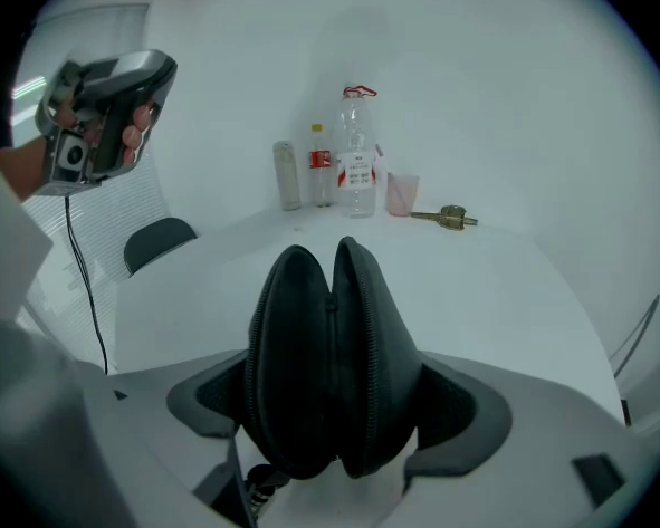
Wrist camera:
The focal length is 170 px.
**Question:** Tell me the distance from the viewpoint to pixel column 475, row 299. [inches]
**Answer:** 6.1 in.

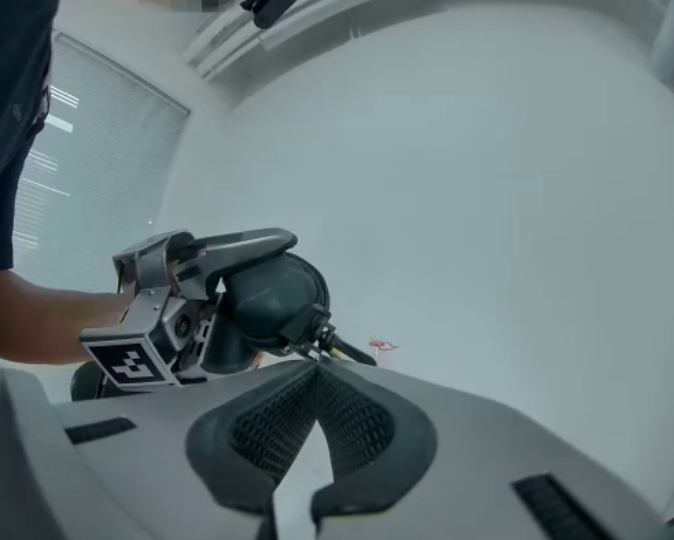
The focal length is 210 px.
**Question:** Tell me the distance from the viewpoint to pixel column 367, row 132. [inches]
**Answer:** 27.4 in.

